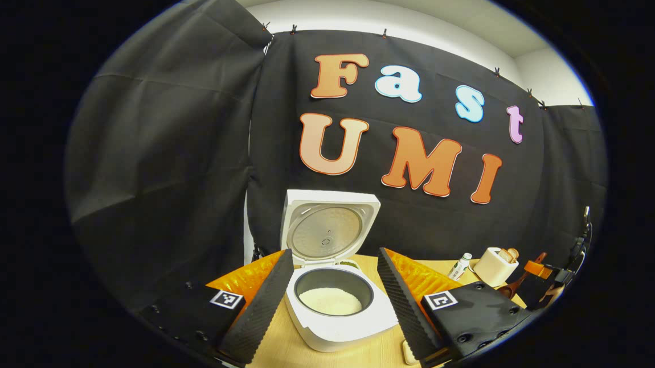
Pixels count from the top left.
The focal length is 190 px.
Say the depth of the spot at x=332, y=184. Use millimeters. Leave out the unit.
805
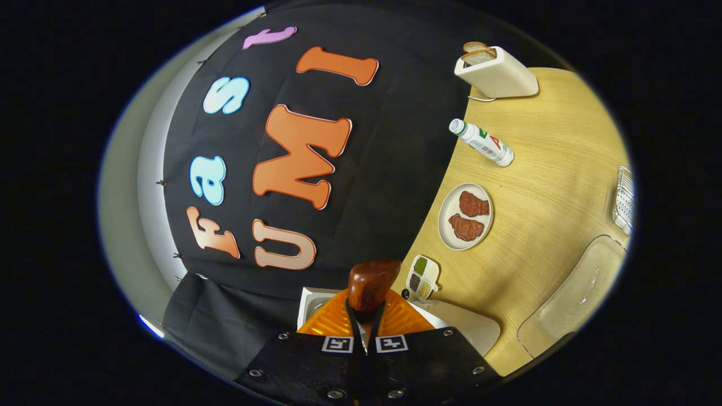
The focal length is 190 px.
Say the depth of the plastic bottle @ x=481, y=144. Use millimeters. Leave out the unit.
323
